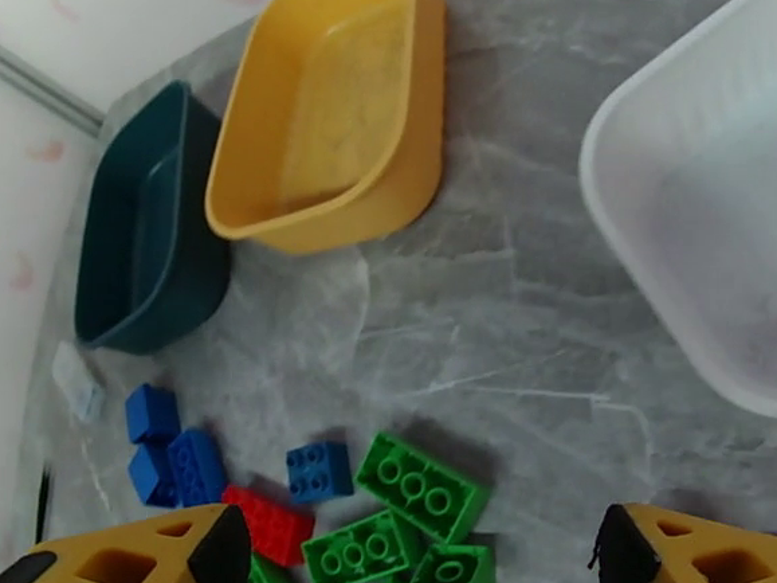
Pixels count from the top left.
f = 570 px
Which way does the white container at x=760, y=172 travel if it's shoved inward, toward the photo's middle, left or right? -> left
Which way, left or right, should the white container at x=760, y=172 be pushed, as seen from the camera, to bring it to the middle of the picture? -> left
